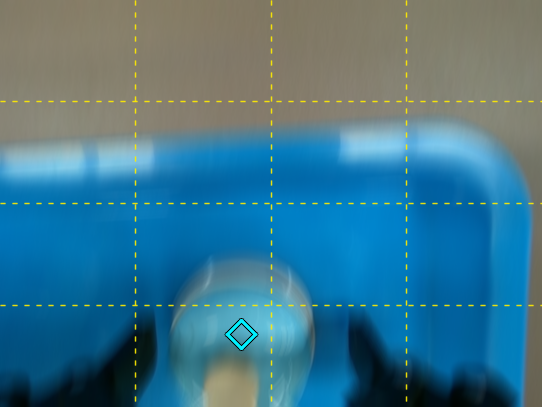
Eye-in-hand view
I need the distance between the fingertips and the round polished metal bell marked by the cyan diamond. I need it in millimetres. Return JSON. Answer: {"value_mm": 47}
